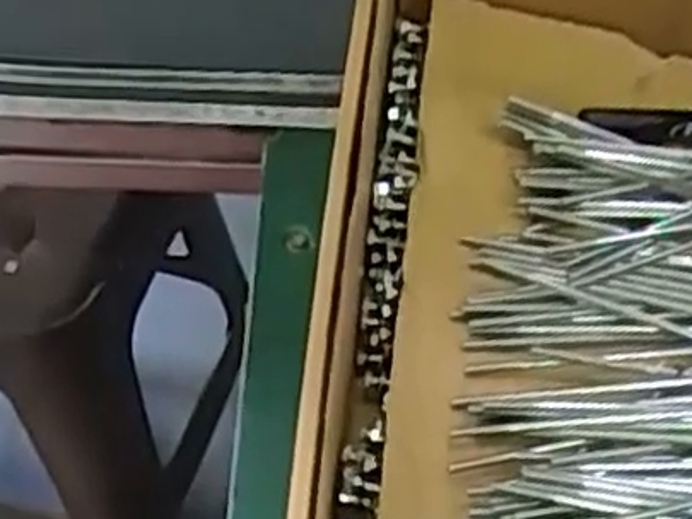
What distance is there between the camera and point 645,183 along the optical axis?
1.897 ft

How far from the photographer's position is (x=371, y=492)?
48.4 cm

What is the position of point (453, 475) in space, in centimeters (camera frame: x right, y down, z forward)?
(4.4, 8.9, 47.7)

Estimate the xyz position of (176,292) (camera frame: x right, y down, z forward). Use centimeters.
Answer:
(-19.3, 3.9, 134.3)

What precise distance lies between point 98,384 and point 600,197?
66.5 cm

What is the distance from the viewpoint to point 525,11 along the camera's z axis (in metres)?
0.653

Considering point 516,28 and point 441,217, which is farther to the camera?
point 516,28

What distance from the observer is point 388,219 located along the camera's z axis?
0.569m

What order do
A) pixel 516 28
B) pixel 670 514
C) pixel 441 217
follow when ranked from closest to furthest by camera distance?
pixel 670 514
pixel 441 217
pixel 516 28

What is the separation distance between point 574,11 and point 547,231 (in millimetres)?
157

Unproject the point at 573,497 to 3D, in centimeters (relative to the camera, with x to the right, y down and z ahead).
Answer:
(9.2, 9.7, 46.9)

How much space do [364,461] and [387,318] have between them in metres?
0.075

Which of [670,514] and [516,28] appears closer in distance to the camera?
[670,514]

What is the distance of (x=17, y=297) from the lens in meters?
0.954

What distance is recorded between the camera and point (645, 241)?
55.4 cm

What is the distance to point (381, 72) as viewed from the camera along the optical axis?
0.603 m

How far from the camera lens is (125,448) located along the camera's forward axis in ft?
3.790

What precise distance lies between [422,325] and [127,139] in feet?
0.797

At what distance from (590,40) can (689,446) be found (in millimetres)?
256

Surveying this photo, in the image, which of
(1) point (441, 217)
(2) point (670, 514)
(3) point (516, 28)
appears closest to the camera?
(2) point (670, 514)

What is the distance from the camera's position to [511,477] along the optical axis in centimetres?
47.4

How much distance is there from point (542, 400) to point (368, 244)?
123mm
